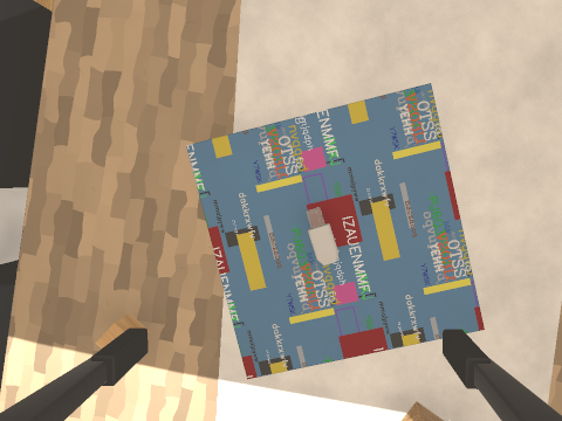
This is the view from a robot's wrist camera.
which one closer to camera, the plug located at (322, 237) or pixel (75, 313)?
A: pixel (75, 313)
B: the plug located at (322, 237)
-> B
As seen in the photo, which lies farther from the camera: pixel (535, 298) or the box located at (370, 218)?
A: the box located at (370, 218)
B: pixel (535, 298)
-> B
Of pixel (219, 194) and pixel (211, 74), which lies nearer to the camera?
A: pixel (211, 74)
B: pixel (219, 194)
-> B
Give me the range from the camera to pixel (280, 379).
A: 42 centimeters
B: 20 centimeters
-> A
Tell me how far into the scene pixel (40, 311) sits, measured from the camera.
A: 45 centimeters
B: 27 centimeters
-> A
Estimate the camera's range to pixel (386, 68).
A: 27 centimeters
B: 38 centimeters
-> B
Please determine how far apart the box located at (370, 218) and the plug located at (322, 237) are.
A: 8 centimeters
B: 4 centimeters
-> B
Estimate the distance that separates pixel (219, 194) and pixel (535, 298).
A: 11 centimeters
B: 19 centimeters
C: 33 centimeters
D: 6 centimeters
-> C
